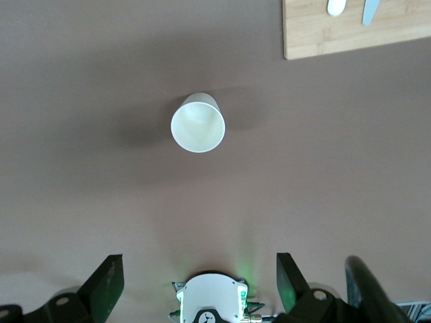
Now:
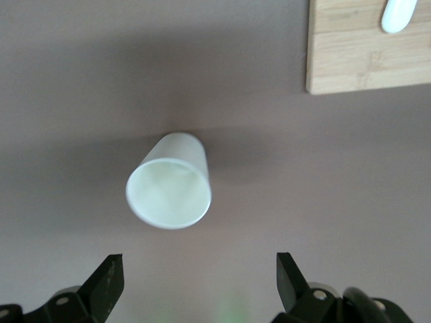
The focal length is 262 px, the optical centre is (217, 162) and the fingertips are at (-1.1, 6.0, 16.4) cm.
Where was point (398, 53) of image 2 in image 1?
[341, 28]
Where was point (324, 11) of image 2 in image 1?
[291, 4]
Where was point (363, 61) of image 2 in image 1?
[319, 35]
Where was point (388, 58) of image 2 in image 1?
[335, 32]
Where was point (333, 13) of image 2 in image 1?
[296, 5]
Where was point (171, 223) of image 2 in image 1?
[197, 150]
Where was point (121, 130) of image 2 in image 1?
[159, 94]
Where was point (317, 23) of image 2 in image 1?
[287, 12]
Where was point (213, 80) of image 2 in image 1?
[220, 55]
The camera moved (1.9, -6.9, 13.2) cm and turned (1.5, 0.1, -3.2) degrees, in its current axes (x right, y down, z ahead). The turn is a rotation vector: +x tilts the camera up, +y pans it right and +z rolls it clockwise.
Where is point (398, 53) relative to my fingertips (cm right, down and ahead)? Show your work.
Match in image 1: (341, 28)
Lens distortion: small
With the camera's turn undone = (341, 28) rotated by (-1.5, -0.1, 3.2) degrees = (346, 44)
Disparity in x = 346 - 398 = -52 px
Pixels from centre = 346 - 217 = 129 px
Depth = (focal length * move right - pixels from centre * move ahead) / disparity = (262 * 1.9 - 129 * 13.2) / (-52) = (497.8 - 1702.8) / (-52) = -1205 / (-52) = 23.2 cm
Right of the camera ~ 16.3 cm
Down from the camera ~ -9.8 cm
Offset = (right, down, depth) - fingertips = (16.3, -9.8, 23.2) - (-1.1, 6.0, 16.4) = (17.4, -15.8, 6.8) cm
Would the fingertips close on that exact spot? no
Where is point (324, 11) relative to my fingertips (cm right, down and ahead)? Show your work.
Match in image 1: (291, 4)
Lens distortion: small
With the camera's turn undone = (291, 4) rotated by (-1.5, -0.1, 3.2) degrees = (298, 18)
Disparity in x = 298 - 324 = -26 px
Pixels from centre = 298 - 217 = 81 px
Depth = (focal length * move right - pixels from centre * move ahead) / disparity = (262 * 1.9 - 81 * 13.2) / (-26) = (497.8 - 1069.2) / (-26) = -571.4 / (-26) = 22.0 cm
Right of the camera ~ 9.1 cm
Down from the camera ~ -12.9 cm
Offset = (right, down, depth) - fingertips = (9.1, -12.9, 22.0) - (-1.1, 6.0, 16.4) = (10.2, -18.9, 5.6) cm
Would the fingertips close on that exact spot? no
